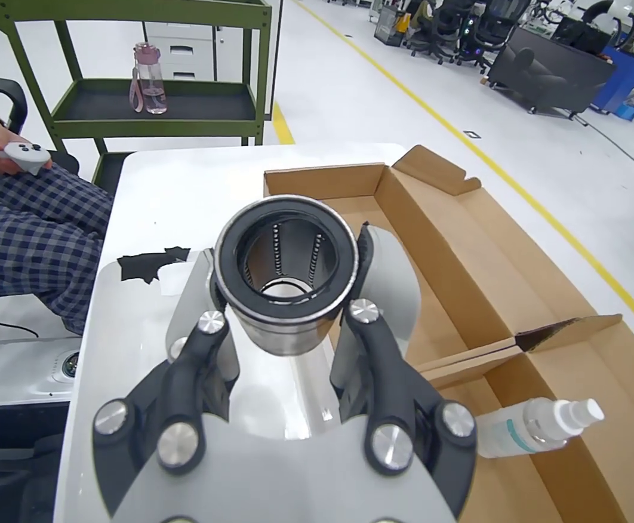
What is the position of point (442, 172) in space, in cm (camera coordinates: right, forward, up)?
(23.2, 54.0, 16.6)

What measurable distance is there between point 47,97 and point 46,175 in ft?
6.63

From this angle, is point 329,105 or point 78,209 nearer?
point 78,209

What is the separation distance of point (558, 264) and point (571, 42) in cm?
309.8

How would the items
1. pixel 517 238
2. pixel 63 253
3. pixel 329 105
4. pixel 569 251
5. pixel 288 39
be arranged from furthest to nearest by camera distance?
pixel 288 39 > pixel 329 105 > pixel 569 251 > pixel 517 238 > pixel 63 253

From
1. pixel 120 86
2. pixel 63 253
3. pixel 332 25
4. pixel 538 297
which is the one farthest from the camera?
pixel 332 25

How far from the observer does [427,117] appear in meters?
2.44

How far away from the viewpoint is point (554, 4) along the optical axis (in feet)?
9.98

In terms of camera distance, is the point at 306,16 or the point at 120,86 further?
the point at 306,16

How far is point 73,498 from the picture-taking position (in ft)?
0.53

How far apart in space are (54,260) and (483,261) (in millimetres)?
648

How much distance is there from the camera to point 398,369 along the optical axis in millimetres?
77

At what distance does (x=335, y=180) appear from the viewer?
1.566 feet

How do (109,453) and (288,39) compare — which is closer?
(109,453)

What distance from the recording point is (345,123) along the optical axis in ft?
6.84

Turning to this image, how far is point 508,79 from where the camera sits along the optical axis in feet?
10.59

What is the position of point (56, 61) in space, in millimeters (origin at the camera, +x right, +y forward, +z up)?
(-2175, 2033, 1675)

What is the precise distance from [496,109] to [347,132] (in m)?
2.05

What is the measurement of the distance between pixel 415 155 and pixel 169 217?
0.42 m

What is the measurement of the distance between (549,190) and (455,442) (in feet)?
8.52

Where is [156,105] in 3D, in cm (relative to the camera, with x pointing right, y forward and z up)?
(-57.2, 93.9, 55.0)

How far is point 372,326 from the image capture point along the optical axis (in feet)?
0.29

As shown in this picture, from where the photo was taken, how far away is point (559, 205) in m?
1.91
